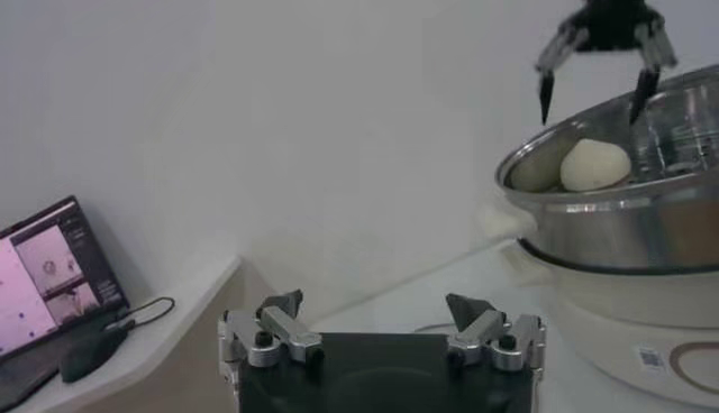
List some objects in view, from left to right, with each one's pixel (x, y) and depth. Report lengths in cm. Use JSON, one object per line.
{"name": "black laptop", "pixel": [58, 287], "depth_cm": 76.3}
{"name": "black computer mouse", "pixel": [90, 354], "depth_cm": 50.9}
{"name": "silver metal steamer pot", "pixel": [664, 219], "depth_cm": 26.0}
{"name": "white electric cooker base", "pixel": [682, 365], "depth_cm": 31.2}

